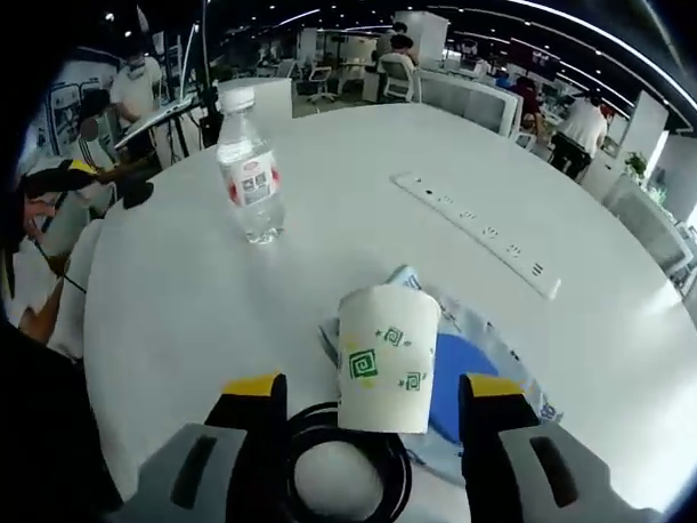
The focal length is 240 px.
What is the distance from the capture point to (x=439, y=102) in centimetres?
80.2

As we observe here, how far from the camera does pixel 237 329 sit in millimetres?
213

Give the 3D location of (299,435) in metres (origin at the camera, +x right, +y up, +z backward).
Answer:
(-0.039, -0.127, -0.142)

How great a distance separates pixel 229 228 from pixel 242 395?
0.910 feet

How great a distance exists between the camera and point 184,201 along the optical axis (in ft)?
1.19

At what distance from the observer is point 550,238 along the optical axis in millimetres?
305

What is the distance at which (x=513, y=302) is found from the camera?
0.23 m

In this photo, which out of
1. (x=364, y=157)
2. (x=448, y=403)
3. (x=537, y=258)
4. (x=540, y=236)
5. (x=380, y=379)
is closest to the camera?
(x=380, y=379)

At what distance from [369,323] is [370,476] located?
0.13 meters

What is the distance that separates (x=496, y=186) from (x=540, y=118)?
2117 millimetres

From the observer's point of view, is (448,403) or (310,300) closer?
(448,403)

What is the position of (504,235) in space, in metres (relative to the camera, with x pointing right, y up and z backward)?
(0.229, 0.040, -0.302)

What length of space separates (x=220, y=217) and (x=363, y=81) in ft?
14.62

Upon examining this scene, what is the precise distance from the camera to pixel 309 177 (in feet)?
1.27

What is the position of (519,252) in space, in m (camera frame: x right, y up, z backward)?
(0.240, 0.014, -0.280)

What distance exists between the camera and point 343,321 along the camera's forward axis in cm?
15.1

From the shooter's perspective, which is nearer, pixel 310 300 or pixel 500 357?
pixel 500 357

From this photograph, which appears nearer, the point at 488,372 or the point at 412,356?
the point at 412,356

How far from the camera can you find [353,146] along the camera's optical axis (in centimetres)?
47.6

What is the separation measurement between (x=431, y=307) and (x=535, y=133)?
8.141 ft

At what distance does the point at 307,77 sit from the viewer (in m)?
3.47

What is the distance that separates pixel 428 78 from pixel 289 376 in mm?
1104

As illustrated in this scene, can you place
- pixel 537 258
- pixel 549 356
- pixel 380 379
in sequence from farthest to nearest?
pixel 537 258
pixel 549 356
pixel 380 379
